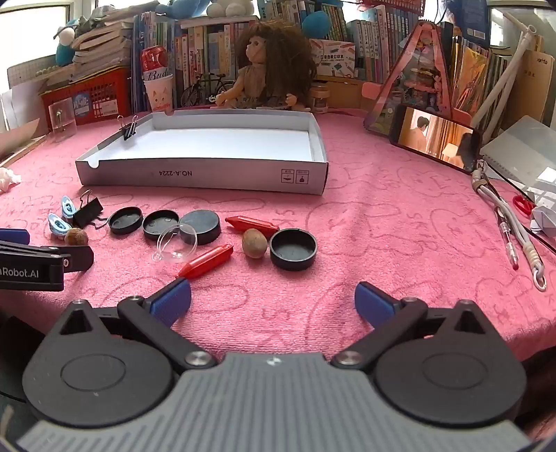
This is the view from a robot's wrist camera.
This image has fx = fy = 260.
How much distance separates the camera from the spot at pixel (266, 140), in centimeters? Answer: 38.0
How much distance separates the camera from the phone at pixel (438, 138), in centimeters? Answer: 36.0
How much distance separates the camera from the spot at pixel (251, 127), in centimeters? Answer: 43.0
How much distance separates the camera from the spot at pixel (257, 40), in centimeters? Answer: 45.1
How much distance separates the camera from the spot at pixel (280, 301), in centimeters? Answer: 15.3
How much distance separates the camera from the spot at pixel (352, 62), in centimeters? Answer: 53.4
